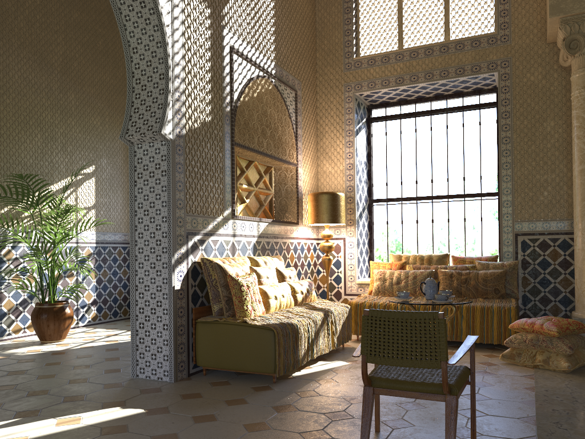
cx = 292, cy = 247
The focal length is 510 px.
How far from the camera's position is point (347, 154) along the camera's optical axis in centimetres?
1072

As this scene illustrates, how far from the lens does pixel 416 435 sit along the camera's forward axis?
452cm

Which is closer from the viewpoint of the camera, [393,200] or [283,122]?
[283,122]

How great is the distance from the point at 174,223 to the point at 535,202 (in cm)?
653

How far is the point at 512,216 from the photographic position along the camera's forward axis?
935 centimetres

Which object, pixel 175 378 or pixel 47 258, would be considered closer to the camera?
pixel 175 378

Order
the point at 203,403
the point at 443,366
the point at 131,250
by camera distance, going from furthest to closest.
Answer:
the point at 131,250 → the point at 203,403 → the point at 443,366

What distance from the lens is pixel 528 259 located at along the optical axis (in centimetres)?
924

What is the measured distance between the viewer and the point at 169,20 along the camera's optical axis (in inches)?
257

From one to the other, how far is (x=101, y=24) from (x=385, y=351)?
1163 centimetres

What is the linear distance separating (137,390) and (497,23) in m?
8.89

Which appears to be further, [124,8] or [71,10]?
[71,10]

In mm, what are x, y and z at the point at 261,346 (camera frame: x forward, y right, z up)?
(6330, -390, -1237)

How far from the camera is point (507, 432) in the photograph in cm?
455

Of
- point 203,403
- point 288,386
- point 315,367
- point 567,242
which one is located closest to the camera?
point 203,403

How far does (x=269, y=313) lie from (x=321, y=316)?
84 centimetres

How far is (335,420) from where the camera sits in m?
4.95

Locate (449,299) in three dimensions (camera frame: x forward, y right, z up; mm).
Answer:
(6927, 2155, -704)

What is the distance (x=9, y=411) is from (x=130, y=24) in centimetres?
486

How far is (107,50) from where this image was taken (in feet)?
40.4

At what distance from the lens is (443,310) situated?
6658 millimetres

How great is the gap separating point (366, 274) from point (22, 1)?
29.9 ft

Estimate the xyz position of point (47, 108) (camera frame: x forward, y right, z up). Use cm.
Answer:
(1075, -521, 296)
